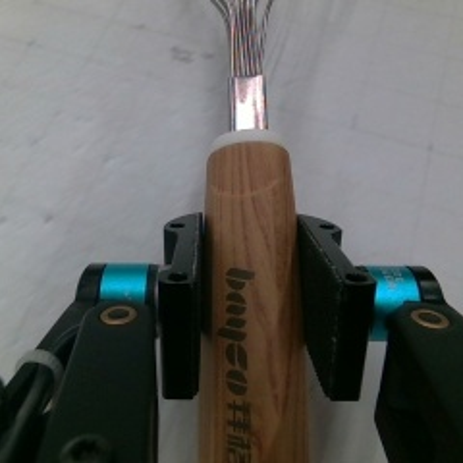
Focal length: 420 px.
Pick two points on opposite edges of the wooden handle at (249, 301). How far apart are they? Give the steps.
True size: about 1.7 cm
Opposite edges: (211, 301), (298, 301)
Size in the image = 298 - 211 = 87 px
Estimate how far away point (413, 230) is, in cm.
12.2
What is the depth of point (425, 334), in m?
0.063
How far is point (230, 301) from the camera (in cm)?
7.9
